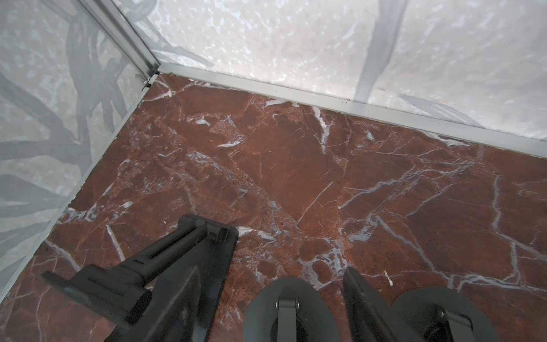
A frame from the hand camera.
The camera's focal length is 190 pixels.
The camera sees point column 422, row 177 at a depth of 0.20 meters.
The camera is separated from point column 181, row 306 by 0.07 meters.
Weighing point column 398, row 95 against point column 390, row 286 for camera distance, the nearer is point column 390, row 286.
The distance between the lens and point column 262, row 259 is 0.20 meters.
